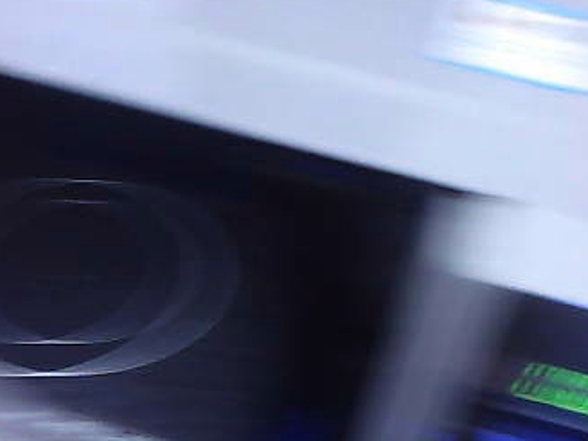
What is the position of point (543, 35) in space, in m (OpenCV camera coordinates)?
(0.084, -0.062, 0.271)

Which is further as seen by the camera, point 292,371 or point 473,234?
point 292,371

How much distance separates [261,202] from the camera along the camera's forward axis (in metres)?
0.224

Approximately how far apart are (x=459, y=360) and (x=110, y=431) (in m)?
0.238

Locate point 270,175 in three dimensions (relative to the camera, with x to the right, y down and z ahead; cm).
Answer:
(-0.6, -1.2, 21.7)

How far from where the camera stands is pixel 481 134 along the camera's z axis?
8.67 inches

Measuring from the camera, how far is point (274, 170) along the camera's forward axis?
0.215 meters

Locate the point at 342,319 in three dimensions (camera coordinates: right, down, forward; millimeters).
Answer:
(15, 30, 246)

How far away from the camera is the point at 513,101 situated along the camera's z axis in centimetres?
23.6

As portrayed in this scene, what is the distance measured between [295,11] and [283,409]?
0.133 metres

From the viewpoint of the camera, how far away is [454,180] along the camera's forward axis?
0.203 m

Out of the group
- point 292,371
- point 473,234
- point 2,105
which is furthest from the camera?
point 292,371

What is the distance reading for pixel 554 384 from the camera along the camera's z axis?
193 mm

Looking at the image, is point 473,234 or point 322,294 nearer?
point 473,234

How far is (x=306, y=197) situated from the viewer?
218mm

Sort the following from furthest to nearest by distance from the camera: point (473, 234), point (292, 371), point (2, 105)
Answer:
point (292, 371)
point (2, 105)
point (473, 234)

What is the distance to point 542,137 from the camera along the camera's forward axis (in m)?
0.222

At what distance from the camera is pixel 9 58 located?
221 millimetres

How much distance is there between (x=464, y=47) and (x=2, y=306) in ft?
0.947

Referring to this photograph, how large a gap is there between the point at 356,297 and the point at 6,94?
0.110 meters

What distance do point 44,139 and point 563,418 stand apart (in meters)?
0.156

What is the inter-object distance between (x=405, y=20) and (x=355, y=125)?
6.7cm
